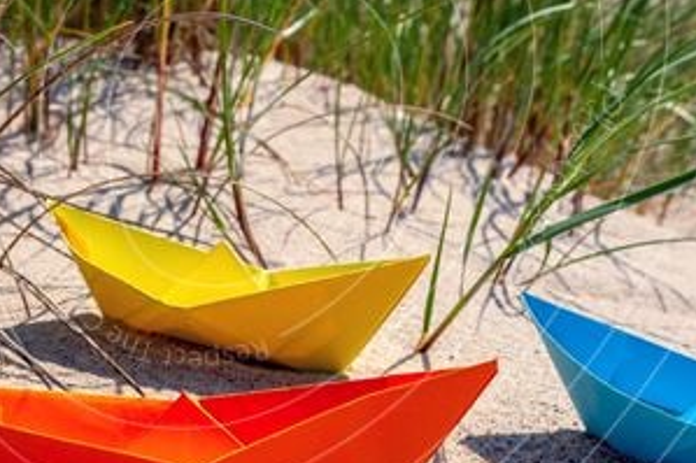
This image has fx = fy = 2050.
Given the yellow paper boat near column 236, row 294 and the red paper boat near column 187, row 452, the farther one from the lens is the yellow paper boat.
